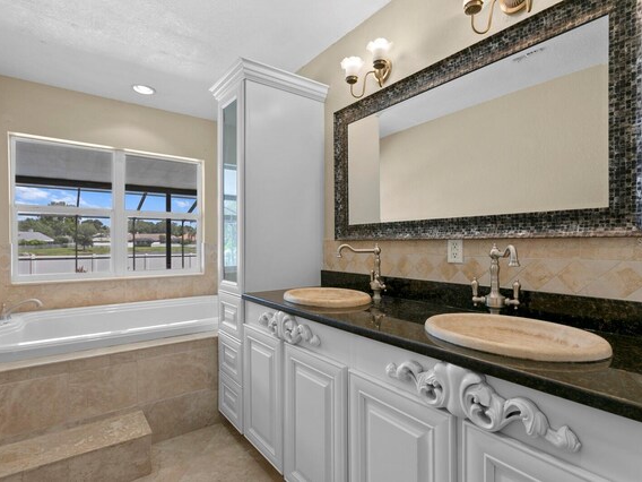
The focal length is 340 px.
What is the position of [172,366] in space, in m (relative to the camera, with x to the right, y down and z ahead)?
(-0.96, 0.81, 2.21)

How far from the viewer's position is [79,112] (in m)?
3.12

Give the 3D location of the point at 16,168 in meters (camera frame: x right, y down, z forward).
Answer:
(-2.66, -0.64, 2.98)

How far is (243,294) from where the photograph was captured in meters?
2.03

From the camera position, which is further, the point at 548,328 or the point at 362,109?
the point at 362,109

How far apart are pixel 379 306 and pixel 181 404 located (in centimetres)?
156

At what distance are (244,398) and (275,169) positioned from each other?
1402 millimetres

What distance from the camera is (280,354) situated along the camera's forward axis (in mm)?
1659

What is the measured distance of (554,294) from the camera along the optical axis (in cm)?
127

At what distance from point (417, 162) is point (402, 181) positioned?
0.13 m

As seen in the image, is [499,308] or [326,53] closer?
[499,308]

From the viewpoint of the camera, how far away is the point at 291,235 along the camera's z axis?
224 cm

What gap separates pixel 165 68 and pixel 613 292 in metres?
3.08

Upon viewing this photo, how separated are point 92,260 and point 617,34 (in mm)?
3981

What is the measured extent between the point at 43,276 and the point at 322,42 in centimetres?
307

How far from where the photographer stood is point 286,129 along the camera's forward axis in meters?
2.23

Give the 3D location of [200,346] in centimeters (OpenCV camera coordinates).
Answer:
(-81, 71, 231)

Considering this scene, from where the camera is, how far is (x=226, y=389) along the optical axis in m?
2.25

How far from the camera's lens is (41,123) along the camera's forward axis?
2.95 meters

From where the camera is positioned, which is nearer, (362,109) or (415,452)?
(415,452)

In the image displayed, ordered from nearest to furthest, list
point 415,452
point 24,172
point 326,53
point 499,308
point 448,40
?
point 415,452 < point 499,308 < point 448,40 < point 326,53 < point 24,172

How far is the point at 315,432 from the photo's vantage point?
144cm

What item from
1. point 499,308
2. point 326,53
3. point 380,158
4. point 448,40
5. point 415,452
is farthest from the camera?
point 326,53
